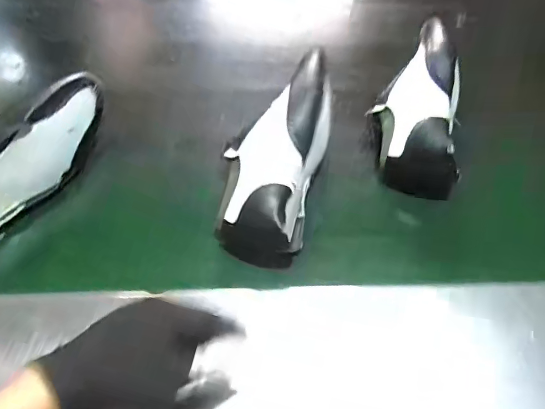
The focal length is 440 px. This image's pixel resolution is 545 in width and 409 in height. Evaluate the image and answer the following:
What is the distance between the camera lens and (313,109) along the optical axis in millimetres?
520

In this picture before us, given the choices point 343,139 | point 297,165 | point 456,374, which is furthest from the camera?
point 343,139

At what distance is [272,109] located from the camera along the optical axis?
20.67 inches

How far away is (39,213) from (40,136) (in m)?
0.093

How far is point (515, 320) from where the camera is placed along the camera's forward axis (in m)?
0.442

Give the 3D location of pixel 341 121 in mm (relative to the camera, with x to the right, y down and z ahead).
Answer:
(109, -130, 694)

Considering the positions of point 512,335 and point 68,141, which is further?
point 68,141

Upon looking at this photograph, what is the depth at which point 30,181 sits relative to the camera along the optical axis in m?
0.526

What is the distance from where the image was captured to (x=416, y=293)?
467 millimetres

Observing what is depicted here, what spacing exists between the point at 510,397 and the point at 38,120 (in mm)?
576

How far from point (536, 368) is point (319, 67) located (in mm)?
405

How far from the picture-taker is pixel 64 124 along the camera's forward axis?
1.763 feet

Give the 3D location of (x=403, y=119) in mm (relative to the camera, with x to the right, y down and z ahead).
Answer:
(168, -109, 567)

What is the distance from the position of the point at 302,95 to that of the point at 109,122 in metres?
0.262

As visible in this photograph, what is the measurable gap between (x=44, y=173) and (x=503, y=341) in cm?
54.2

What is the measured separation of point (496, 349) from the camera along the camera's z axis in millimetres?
436

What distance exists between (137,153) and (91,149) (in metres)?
0.056

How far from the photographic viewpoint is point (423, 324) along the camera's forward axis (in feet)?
1.499

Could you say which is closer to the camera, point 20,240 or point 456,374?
point 456,374

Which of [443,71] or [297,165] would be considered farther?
[443,71]

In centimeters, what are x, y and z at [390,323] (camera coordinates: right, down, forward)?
(12.3, 12.4, 46.0)

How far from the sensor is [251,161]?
19.90 inches

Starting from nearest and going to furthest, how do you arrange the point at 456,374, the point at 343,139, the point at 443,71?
the point at 456,374, the point at 443,71, the point at 343,139
